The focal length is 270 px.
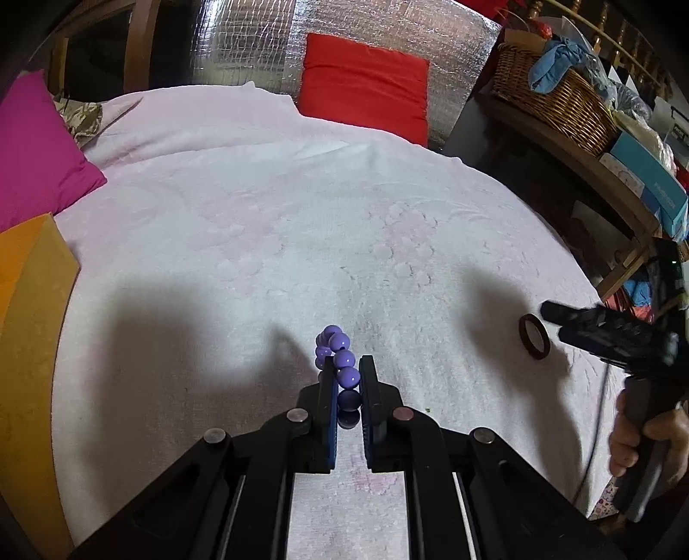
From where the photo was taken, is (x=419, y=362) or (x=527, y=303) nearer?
(x=419, y=362)

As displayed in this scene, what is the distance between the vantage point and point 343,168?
1.152 ft

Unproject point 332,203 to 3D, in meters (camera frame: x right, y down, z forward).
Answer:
(-0.012, -0.101, 0.278)

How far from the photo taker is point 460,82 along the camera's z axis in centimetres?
66.3

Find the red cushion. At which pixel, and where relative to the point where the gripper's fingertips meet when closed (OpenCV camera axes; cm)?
(365, 92), offset (6.1, -59.8, 44.4)

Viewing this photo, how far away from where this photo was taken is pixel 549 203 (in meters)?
0.749

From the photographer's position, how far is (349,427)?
0.356 feet

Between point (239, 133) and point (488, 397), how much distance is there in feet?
1.601

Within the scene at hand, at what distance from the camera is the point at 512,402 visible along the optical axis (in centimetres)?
17.5

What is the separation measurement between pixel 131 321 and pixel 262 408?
0.112 metres

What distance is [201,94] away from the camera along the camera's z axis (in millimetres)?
343

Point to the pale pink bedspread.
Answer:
(267, 223)

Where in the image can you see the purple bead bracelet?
[340, 362]

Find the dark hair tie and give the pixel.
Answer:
[533,336]

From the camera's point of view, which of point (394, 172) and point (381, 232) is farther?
point (394, 172)

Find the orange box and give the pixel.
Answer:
(26, 323)

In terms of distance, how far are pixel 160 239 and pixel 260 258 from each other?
0.098 meters

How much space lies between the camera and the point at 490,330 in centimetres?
21.8

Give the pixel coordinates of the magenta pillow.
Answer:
(34, 150)

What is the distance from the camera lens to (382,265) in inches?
9.25

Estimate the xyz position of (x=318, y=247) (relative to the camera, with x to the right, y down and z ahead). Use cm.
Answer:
(-2.3, -4.2, 22.9)

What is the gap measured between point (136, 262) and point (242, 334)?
11.9 cm

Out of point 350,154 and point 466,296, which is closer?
point 466,296
